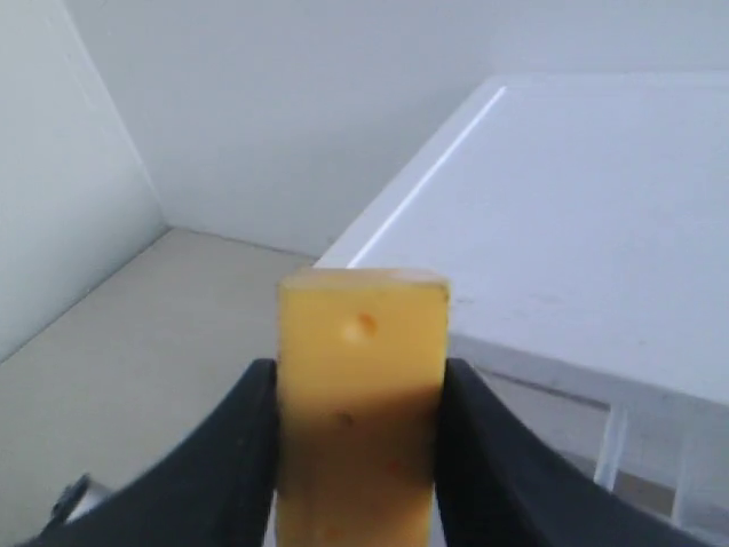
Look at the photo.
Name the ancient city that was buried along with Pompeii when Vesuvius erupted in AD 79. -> Herculaneum
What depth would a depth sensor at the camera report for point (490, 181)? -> 12.4 in
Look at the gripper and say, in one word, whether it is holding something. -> Yes
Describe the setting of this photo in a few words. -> Indoors, near plain pale walls
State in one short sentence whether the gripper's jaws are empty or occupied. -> The gripper's jaws are occupied.
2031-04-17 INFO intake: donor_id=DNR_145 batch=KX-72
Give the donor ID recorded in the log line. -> DNR_145
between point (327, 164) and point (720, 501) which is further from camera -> Point (327, 164)
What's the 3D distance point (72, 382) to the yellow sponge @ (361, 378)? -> 25.7 in
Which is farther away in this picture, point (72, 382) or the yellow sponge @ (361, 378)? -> Point (72, 382)
